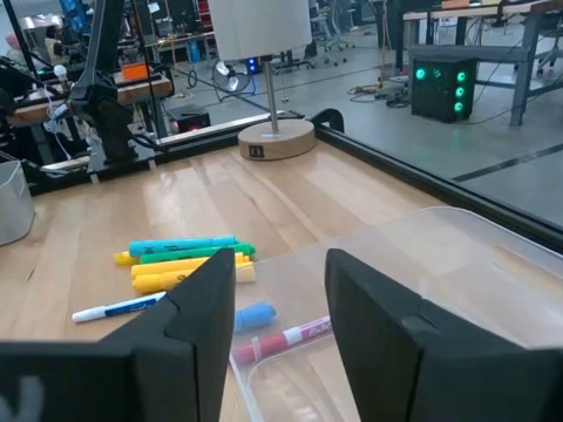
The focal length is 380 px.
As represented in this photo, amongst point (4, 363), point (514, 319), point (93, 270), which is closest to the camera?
point (4, 363)

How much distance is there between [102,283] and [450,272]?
0.346 meters

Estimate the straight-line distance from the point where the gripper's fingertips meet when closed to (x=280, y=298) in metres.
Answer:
0.239

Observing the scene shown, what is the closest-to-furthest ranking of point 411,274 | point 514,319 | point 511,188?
1. point 514,319
2. point 411,274
3. point 511,188

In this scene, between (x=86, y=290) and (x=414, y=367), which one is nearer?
(x=414, y=367)

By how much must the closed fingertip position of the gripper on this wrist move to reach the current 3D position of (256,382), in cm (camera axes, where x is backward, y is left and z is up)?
(-15.7, 1.7, -10.2)

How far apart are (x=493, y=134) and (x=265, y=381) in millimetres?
3209

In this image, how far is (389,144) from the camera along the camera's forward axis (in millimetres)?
3005

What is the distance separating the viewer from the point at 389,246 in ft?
1.303

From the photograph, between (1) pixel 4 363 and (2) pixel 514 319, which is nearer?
(1) pixel 4 363

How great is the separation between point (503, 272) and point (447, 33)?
3949 millimetres

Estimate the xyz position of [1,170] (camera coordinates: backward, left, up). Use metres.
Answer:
(-0.581, 0.462, 0.067)

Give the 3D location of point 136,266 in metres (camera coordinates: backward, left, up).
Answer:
(-0.381, 0.150, -0.057)

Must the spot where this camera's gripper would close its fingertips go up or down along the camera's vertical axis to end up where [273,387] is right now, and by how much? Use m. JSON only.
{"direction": "down", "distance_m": 0.103}

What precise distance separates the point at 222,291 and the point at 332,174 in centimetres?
51.7

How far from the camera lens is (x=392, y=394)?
2.83 inches

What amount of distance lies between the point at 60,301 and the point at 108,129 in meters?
0.388

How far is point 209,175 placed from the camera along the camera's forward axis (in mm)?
646

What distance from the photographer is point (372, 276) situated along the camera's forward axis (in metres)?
0.090

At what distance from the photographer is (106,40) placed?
63.4 centimetres

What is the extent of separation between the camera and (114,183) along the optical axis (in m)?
0.670

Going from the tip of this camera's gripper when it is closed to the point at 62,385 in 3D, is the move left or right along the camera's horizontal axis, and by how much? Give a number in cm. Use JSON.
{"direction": "left", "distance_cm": 1.9}

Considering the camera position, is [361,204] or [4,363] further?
[361,204]

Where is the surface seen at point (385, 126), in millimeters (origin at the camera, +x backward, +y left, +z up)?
(-3355, -874, 727)

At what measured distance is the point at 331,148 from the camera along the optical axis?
2.265ft

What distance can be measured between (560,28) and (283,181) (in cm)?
361.8

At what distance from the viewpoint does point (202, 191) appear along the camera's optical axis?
58.9 centimetres
